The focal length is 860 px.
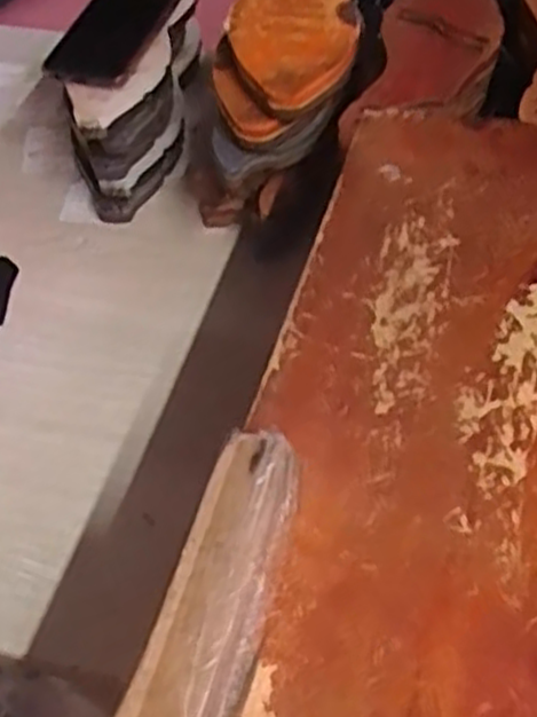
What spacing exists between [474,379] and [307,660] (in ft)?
0.540

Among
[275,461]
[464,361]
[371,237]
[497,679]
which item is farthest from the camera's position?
[371,237]

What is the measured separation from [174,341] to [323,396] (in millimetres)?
298

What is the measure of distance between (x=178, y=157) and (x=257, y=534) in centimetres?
56.1

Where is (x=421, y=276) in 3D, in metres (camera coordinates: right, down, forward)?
(0.086, -0.046, 0.485)

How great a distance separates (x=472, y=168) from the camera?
0.540 metres

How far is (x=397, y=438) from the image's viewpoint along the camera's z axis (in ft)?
1.394

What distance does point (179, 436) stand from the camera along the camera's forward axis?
65.3 cm

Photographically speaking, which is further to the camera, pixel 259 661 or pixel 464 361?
pixel 464 361

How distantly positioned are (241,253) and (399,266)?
0.277 metres

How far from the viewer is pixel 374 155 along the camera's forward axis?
547mm

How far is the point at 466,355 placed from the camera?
44.9 cm

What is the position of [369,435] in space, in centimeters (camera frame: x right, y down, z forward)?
(5.0, 3.8, 42.6)

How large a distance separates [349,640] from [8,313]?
1.571 ft

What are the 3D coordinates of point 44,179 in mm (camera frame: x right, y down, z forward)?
(-227, -182, 873)

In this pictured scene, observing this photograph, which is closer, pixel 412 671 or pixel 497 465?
pixel 412 671

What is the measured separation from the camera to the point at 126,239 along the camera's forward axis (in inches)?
31.56

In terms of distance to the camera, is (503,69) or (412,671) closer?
(412,671)

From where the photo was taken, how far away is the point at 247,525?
37.5 centimetres

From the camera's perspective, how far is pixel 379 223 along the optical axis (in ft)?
1.672

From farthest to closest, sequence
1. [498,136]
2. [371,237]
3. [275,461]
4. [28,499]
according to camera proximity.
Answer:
[28,499]
[498,136]
[371,237]
[275,461]

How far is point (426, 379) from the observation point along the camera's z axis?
443 mm

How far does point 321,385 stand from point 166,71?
0.445 m
